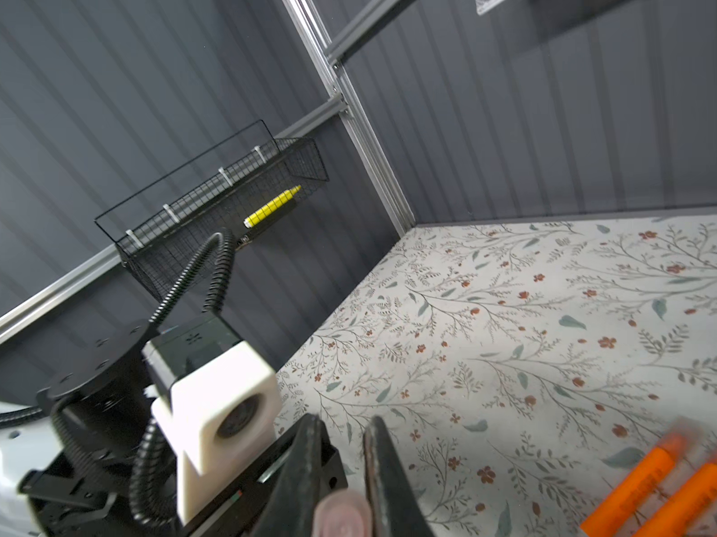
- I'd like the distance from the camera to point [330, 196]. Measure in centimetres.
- About 77.8 cm
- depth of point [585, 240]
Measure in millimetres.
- About 498 mm
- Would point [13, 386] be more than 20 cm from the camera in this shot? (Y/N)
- Y
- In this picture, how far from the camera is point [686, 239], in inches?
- About 16.2 in
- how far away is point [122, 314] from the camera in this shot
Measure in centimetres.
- About 54.0 cm
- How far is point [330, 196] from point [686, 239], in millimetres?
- About 637 mm
